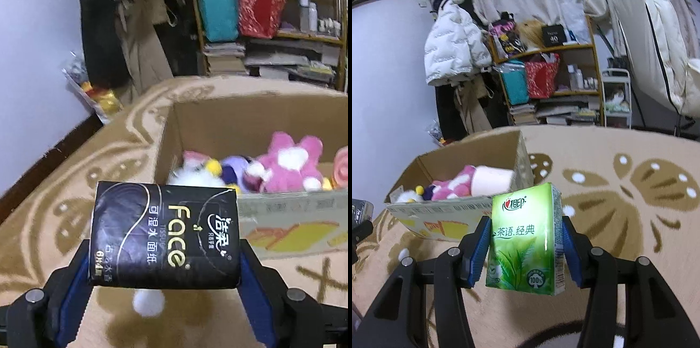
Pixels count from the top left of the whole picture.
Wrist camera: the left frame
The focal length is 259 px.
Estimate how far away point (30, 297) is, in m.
0.070
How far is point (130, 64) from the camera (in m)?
1.125
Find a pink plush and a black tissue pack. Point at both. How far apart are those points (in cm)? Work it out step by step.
Pink plush: pixel (288, 166), depth ≈ 22.9 cm
Black tissue pack: pixel (165, 237), depth ≈ 10.0 cm
Gap in the image plane ≈ 12.3 cm
Depth gap = 22.9 - 10.0 = 12.9 cm
Total distance = sqrt(gap in the image plane^2 + depth gap^2) = sqrt(12.3^2 + 12.9^2) = 17.8 cm
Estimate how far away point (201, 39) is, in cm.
107.1
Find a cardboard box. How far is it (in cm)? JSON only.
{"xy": [315, 214], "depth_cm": 18.4}
